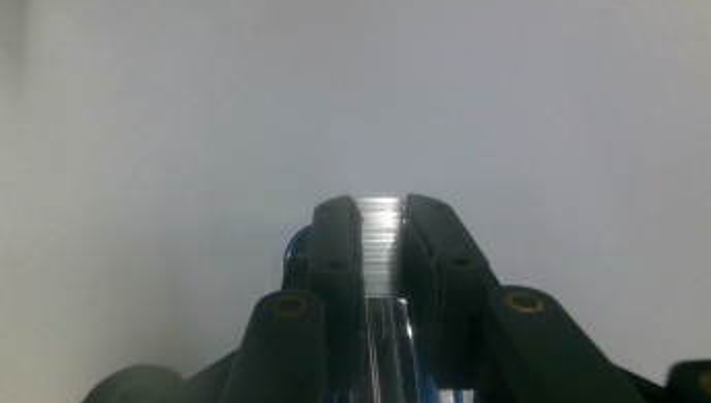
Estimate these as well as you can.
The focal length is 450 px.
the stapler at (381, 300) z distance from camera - 4 in
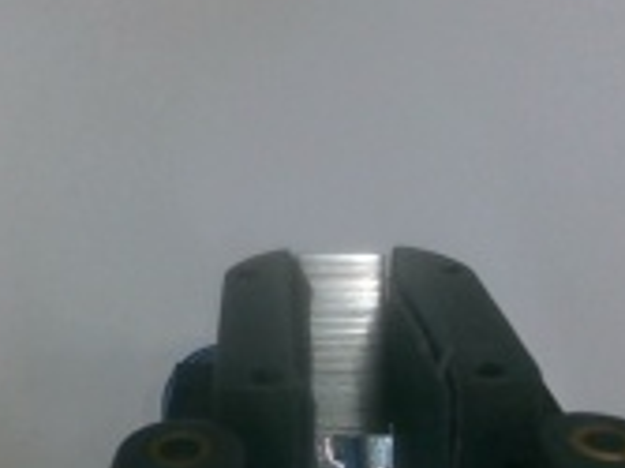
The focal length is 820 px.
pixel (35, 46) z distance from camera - 9 in
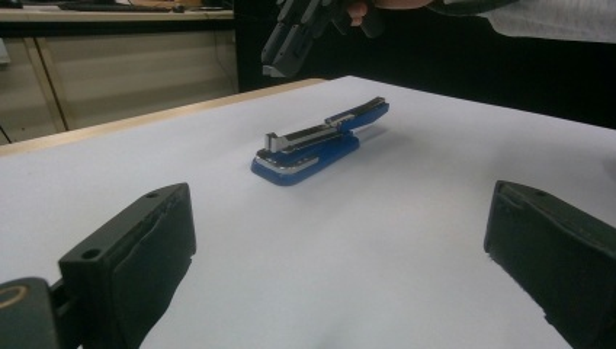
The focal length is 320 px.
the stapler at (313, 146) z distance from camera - 13 in
